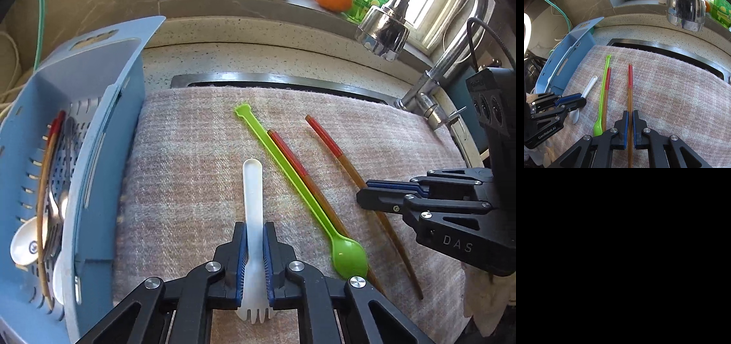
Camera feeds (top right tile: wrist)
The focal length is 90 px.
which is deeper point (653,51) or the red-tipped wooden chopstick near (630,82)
Point (653,51).
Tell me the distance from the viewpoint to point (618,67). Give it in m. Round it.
0.16 metres.
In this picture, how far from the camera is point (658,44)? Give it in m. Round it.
0.20 metres.
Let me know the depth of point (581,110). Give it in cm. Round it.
15 centimetres.
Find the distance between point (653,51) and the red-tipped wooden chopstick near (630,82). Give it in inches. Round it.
5 inches.
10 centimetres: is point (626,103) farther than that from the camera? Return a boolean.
True
